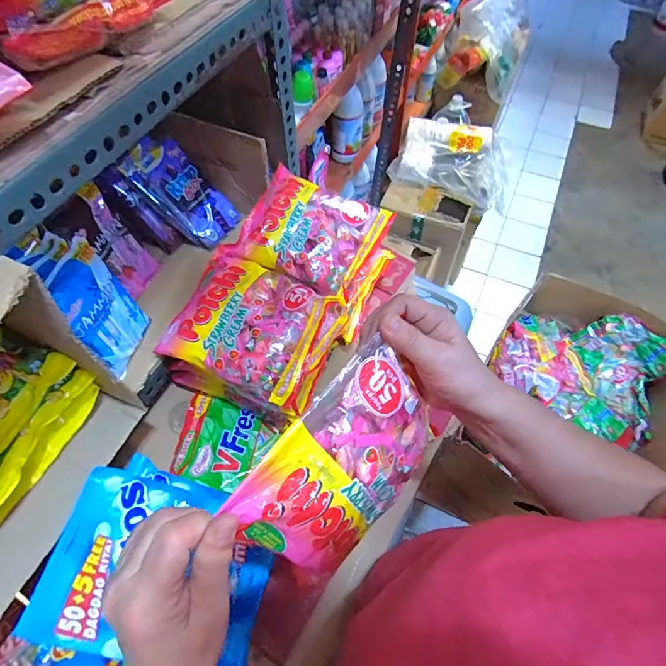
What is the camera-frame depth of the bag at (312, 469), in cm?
30.0
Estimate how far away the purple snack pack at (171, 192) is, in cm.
57.3
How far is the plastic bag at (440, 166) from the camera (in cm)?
137.9
